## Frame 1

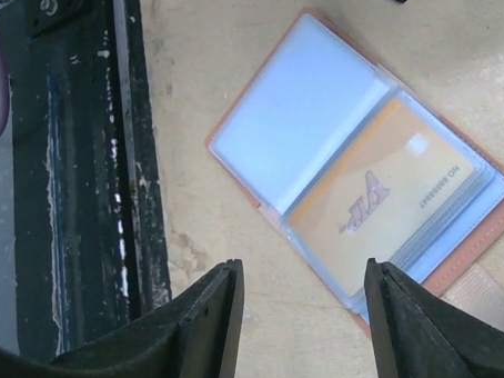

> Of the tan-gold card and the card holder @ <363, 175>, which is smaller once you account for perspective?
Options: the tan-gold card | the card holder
the tan-gold card
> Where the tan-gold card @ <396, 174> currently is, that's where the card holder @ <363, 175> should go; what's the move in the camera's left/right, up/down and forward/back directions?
right 1.5 centimeters, up 0.1 centimeters and back 0.8 centimeters
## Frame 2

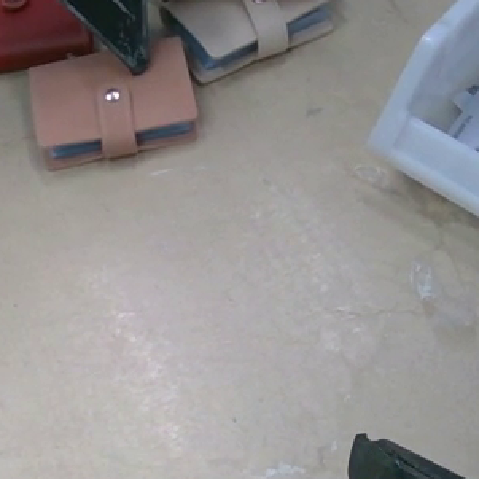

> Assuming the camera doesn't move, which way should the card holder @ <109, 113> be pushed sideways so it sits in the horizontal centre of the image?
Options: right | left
right
